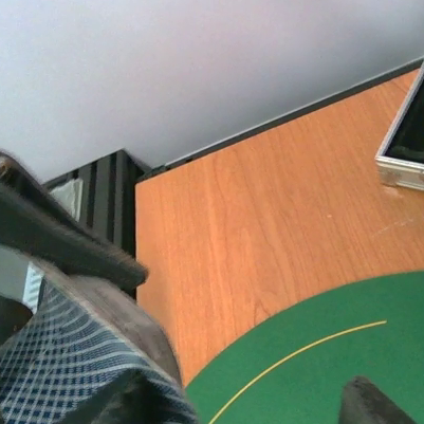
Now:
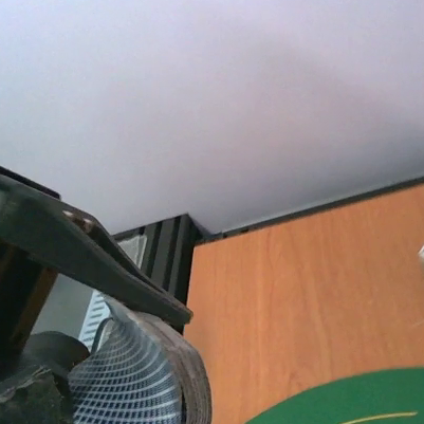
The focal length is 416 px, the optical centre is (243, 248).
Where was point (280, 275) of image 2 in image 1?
[232, 201]
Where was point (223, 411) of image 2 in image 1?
[190, 350]
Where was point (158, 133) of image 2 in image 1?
[73, 56]
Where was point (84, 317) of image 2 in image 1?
[25, 275]
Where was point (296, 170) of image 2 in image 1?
[236, 86]
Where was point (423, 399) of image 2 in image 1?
[392, 306]
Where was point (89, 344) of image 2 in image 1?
[33, 304]
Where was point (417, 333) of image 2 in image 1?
[380, 242]
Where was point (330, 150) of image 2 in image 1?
[270, 59]
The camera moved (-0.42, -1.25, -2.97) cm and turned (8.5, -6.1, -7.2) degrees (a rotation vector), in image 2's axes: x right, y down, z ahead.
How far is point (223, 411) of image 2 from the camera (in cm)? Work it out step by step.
Match in image 1: (190, 350)
Lens distortion: small
With the camera's turn undone = (190, 350) rotated by (-8.5, 6.1, 7.2) degrees = (216, 412)
Shift in x = 216 - 223 = -7 px, too small to triangulate
Estimated depth ~ 36.8 cm
